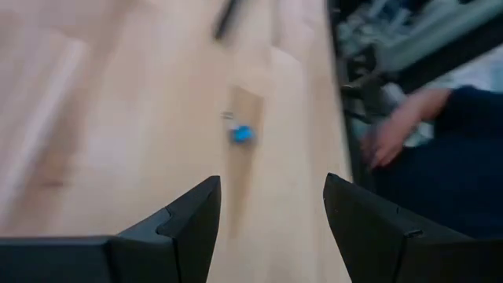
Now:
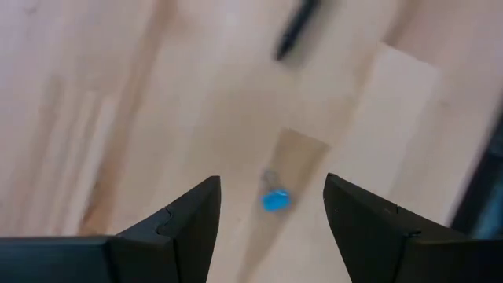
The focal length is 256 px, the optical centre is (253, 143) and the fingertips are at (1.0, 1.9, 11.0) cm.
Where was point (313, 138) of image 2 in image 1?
[253, 93]
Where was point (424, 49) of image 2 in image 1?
[292, 51]
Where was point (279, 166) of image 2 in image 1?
[235, 108]
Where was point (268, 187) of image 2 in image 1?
[231, 124]
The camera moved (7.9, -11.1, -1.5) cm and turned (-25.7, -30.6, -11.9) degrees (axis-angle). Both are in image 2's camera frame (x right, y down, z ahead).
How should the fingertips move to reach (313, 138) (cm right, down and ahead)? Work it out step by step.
Match in image 1: (253, 93)
Lens distortion: small
Corrected for the turn = (253, 93) rotated by (25.7, 30.6, 11.9) degrees = (460, -57)
Parallax in y = -57 - 138 = -195 px
Pixels from centre = -57 - 143 = -200 px
Depth = (focal length * move down - pixels from centre * move ahead) / parallax = (256 * (-11.1) - (-200) * (-1.5)) / (-195) = (-2841.6 - 300) / (-195) = -3141.6 / (-195) = 16.1 cm
Right of the camera = (x - centre x) * depth / focal length = (313 - 253) * 16.1 / 256 = 3.8 cm
Down from the camera = (y - centre y) * depth / focal length = (138 - 143) * 16.1 / 256 = -0.3 cm
Offset = (right, down, depth) - fingertips = (3.8, -0.3, 16.1) - (1.0, 1.9, 11.0) = (2.8, -2.2, 5.1) cm
Between the fingers? no
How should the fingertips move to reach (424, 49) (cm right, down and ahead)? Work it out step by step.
Match in image 1: (292, 51)
Lens distortion: small
Corrected for the turn = (292, 51) rotated by (25.7, 30.6, 11.9) degrees = (583, -158)
Parallax in y = -158 - 49 = -207 px
Pixels from centre = -158 - 143 = -301 px
Depth = (focal length * move down - pixels from centre * move ahead) / parallax = (256 * (-11.1) - (-301) * (-1.5)) / (-207) = (-2841.6 - 451.5) / (-207) = -3293.1 / (-207) = 15.9 cm
Right of the camera: about 10.8 cm
Down from the camera: about -6.0 cm
Offset = (right, down, depth) - fingertips = (10.8, -6.0, 15.9) - (1.0, 1.9, 11.0) = (9.8, -7.9, 4.9) cm
Between the fingers? no
